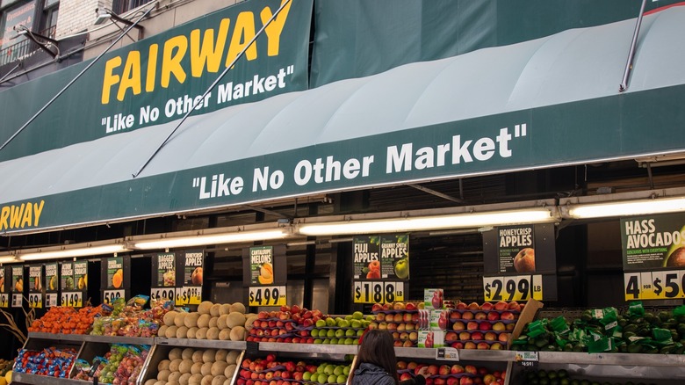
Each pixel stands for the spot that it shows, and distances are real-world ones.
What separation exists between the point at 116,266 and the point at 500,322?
7436mm

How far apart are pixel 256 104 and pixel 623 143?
16.8 feet

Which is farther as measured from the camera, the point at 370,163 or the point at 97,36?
the point at 97,36

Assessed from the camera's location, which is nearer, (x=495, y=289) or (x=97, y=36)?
(x=495, y=289)

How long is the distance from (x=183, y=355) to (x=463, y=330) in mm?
4264

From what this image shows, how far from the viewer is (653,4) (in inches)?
228

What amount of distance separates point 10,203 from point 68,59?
5635mm

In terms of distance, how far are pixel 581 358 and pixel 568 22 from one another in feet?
9.92

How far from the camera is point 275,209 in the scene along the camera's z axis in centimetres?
1121

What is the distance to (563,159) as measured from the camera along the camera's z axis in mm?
4883

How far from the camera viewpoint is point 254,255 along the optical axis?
9195 millimetres

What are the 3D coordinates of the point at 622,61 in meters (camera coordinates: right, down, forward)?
(2.09, -0.98, 5.12)

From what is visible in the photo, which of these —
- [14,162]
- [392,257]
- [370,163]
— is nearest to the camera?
[370,163]

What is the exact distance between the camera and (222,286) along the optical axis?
11.5 meters

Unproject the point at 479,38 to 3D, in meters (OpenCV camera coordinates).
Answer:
(1.38, -1.56, 6.90)

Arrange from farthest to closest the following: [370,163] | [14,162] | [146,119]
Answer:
[14,162], [146,119], [370,163]

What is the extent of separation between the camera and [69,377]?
32.9 ft

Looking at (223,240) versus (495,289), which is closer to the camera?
(495,289)

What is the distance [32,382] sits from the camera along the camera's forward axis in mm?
10664

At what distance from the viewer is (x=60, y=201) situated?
9508 mm

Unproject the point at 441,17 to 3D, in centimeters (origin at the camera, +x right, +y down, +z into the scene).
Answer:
(105, -187, 728)

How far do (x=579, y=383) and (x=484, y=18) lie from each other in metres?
3.61

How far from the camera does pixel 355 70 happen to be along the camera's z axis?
26.2 ft
